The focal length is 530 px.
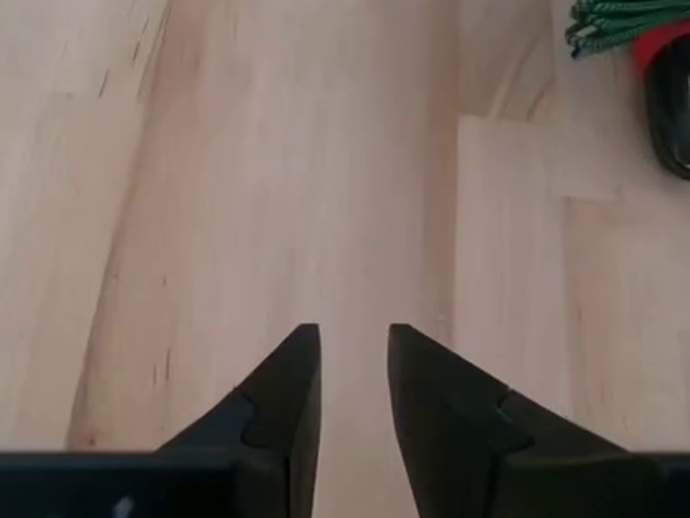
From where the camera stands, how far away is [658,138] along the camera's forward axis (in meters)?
0.243

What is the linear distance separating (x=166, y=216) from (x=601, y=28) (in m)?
0.217

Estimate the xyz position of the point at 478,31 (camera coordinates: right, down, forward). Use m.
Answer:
(0.065, -0.111, 0.261)

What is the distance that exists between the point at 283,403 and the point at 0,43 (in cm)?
24.5

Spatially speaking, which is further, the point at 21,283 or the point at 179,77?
the point at 179,77

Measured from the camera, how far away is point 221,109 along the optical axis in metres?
0.230

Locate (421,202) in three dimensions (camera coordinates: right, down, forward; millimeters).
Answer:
(32, -24, 228)

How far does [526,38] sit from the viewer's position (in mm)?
264

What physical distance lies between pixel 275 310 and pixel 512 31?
0.182m

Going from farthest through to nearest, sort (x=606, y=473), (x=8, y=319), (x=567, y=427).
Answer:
(x=8, y=319), (x=567, y=427), (x=606, y=473)

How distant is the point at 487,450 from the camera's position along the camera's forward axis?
62 mm

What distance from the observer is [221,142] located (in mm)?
225

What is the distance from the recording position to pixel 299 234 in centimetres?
21.6

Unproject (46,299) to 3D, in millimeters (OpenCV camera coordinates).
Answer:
(-115, 16, 195)

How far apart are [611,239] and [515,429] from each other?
0.641 ft

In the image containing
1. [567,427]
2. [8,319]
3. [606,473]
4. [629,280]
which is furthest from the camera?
[629,280]

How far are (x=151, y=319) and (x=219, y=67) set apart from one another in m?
0.119

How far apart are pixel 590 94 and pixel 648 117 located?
1.08 inches

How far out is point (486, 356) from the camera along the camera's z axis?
21.0 centimetres

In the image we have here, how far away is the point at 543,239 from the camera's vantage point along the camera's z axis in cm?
23.0

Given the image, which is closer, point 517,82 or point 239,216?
point 239,216

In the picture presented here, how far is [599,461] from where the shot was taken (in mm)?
43
